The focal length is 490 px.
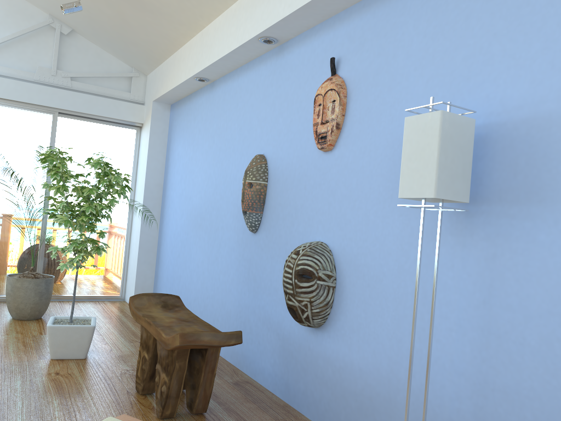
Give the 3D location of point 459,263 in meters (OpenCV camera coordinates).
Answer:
(0.68, 0.20, 1.84)

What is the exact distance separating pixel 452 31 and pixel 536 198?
0.79 metres

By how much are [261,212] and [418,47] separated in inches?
59.3

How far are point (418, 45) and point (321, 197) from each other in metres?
0.92

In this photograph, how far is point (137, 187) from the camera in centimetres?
544

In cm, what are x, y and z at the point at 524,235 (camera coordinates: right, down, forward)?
(81, 8, 162)

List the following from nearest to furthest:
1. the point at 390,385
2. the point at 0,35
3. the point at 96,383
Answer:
the point at 390,385 → the point at 96,383 → the point at 0,35

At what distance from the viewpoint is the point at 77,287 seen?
525cm

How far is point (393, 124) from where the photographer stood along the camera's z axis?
2.22 meters

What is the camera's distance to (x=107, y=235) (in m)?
5.40

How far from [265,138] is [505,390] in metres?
2.16

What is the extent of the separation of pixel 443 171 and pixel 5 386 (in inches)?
99.5

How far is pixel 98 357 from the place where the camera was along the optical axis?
331 cm

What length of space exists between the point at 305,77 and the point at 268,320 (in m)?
1.51

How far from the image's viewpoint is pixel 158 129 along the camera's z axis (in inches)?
206

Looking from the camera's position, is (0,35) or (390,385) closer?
(390,385)

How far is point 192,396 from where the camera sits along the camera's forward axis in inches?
98.1

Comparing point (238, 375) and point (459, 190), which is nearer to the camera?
point (459, 190)

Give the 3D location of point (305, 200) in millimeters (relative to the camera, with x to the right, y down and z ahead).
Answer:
(144, -58, 2799)

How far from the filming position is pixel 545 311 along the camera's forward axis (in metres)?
1.54

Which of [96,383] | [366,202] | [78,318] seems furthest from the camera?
[78,318]

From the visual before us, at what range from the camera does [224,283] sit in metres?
3.66

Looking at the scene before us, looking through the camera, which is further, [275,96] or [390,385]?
[275,96]
